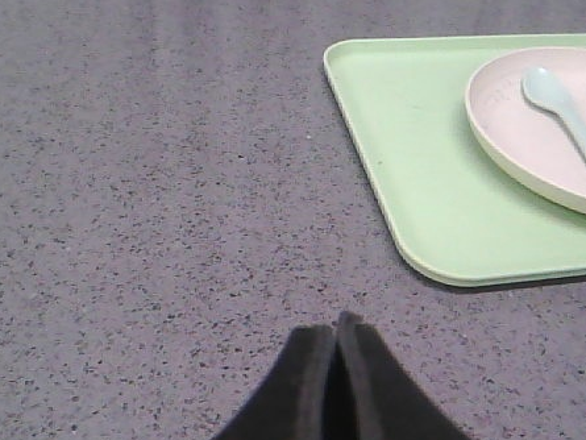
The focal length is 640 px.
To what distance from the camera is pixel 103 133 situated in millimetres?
426

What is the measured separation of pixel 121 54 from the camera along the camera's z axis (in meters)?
0.50

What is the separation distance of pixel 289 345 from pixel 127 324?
21.5cm

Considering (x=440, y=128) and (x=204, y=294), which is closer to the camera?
(x=204, y=294)

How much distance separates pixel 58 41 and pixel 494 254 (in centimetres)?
37.0

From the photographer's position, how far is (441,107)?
1.526ft

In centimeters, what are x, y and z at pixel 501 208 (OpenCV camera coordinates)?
(12.5, -0.7, 38.1)

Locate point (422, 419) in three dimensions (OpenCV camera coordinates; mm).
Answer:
(17, 26, 83)

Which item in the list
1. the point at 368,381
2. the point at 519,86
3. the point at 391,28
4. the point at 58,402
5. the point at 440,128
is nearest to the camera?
the point at 368,381

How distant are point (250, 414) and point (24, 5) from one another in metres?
0.56

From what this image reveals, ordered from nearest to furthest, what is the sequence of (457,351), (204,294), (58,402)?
(58,402) < (457,351) < (204,294)

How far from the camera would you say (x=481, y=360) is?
0.30 m

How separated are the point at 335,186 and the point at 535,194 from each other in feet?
0.41

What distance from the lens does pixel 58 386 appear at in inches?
11.20

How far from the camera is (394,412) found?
8.5cm

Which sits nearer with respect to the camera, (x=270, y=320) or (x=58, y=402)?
(x=58, y=402)

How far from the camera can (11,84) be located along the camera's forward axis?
0.47 metres

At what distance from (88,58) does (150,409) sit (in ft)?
1.03

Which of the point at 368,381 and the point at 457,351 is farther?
the point at 457,351

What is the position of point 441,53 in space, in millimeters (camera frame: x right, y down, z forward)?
(123, -137, 527)

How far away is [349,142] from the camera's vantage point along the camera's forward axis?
43.0 centimetres

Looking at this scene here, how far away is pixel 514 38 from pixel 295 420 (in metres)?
0.52

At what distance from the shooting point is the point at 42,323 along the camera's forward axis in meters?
0.31
